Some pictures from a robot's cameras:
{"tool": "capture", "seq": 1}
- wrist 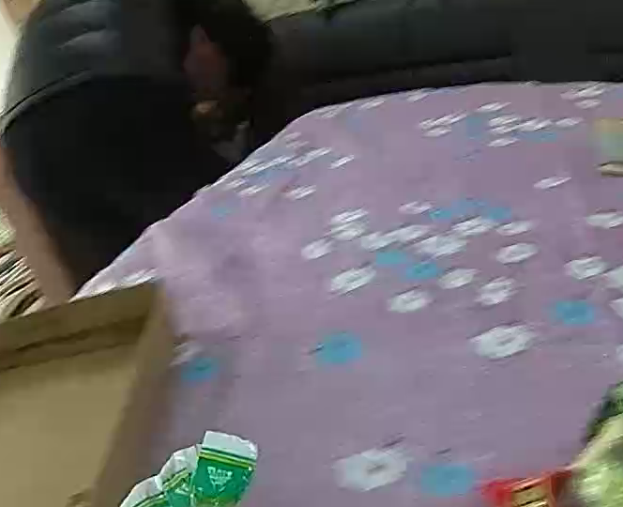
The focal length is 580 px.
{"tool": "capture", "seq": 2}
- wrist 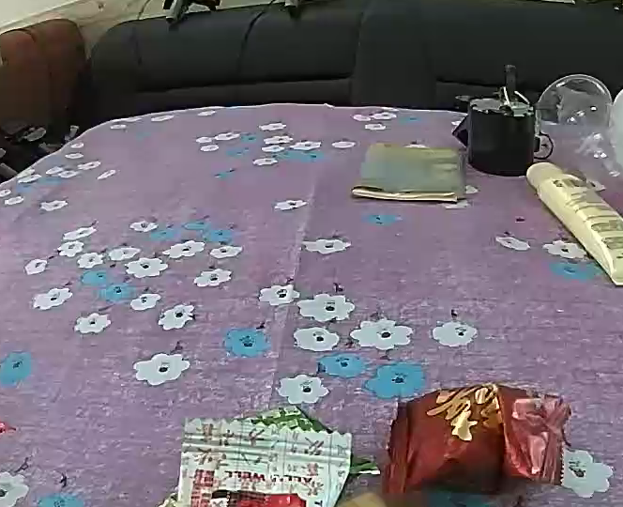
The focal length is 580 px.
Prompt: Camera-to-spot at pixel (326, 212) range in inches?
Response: 15.8 in

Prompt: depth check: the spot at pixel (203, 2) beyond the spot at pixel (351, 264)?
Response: Yep

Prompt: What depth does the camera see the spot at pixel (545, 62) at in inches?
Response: 51.4 in

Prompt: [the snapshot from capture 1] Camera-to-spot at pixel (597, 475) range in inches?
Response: 6.4 in

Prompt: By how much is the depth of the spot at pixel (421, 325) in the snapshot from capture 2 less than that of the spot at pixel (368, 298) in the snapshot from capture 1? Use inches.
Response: 2.3 in

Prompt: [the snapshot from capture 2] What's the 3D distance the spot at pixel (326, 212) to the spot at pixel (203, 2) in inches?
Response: 57.0 in

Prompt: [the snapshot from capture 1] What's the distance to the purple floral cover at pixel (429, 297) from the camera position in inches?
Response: 12.5 in

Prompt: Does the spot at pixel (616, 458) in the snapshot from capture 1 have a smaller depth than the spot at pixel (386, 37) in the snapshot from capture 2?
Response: Yep

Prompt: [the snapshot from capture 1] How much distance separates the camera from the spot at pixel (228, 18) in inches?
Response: 46.4 in

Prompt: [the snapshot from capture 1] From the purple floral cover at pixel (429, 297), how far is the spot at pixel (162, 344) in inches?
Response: 6.1 in

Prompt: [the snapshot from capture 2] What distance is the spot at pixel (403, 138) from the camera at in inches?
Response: 21.3 in

